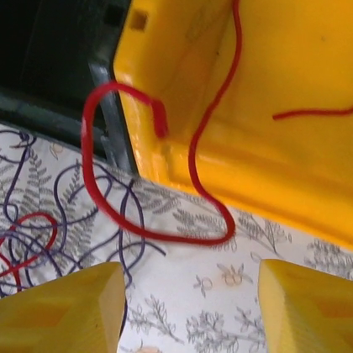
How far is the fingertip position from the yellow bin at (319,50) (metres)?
0.13 metres
